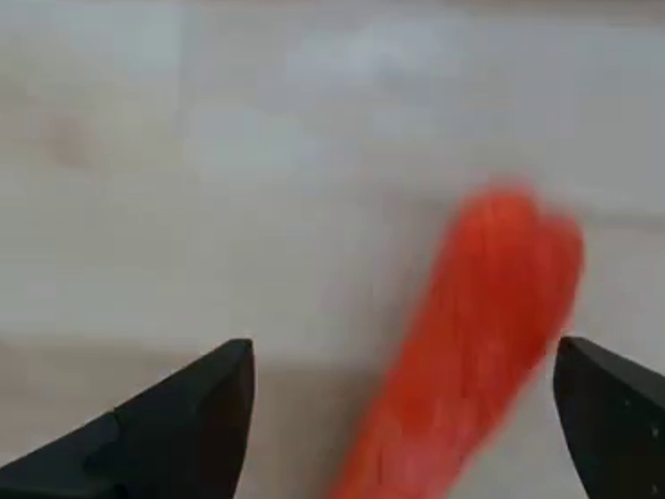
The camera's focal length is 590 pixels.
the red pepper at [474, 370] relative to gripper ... Right: 1.8 centimetres, down: 1.4 centimetres, forward: 2.2 centimetres
